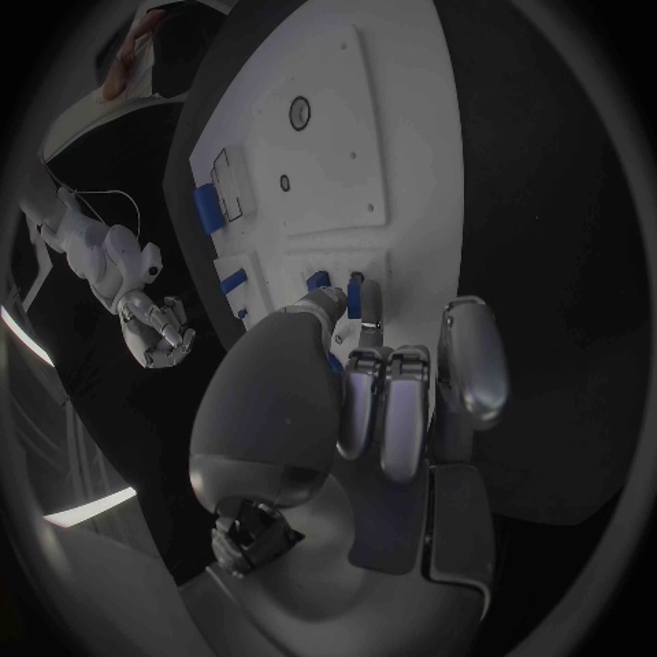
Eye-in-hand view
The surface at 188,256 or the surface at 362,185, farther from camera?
The surface at 188,256.
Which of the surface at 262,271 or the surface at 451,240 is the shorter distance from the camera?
The surface at 451,240.
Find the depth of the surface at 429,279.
Approx. 12.2 cm.
